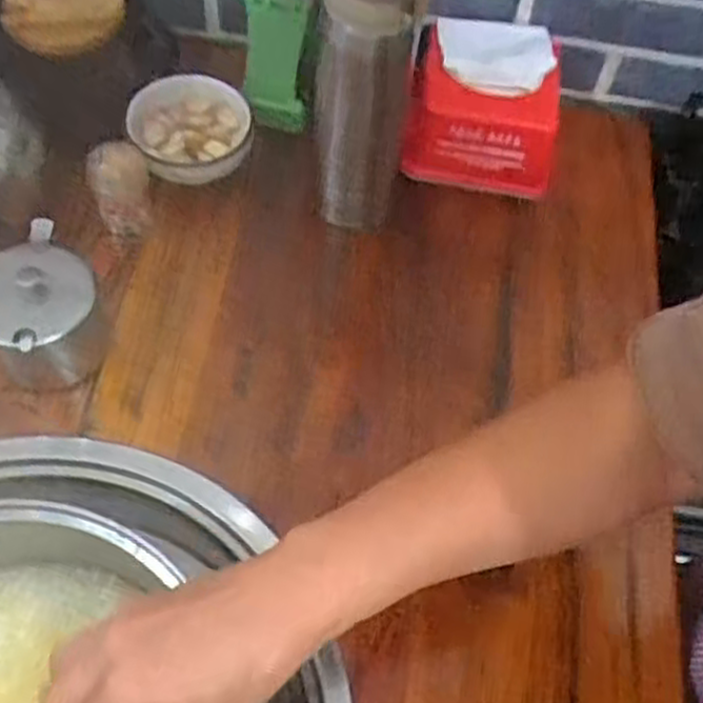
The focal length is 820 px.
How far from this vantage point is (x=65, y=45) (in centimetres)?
56.2

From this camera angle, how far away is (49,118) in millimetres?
656

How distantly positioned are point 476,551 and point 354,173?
33.7cm

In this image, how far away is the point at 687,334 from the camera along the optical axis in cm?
36.6

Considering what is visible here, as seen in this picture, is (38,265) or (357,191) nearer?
(38,265)

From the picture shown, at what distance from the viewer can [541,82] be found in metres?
0.666

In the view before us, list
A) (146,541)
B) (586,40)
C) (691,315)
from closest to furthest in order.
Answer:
(691,315) < (146,541) < (586,40)

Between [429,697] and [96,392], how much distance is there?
296mm

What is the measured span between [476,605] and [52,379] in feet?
1.043

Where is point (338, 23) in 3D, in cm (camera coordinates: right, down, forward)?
(-0.8, -19.7, 49.4)

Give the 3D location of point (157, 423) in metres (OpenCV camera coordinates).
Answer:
(-0.131, 0.049, 0.557)

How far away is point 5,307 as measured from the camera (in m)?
0.516

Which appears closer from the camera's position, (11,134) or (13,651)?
(13,651)

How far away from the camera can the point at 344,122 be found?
1.896 feet

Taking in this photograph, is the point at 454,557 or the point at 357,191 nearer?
the point at 454,557

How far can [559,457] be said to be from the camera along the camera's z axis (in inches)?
14.68

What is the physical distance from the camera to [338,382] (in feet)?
1.922

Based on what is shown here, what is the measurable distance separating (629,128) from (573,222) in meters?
0.103

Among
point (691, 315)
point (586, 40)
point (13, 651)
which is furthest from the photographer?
point (586, 40)

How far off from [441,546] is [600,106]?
0.537 meters

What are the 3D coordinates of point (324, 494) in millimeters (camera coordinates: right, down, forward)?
(-17, 94, 535)

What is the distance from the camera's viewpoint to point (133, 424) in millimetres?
556

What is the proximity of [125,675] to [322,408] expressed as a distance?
260 mm
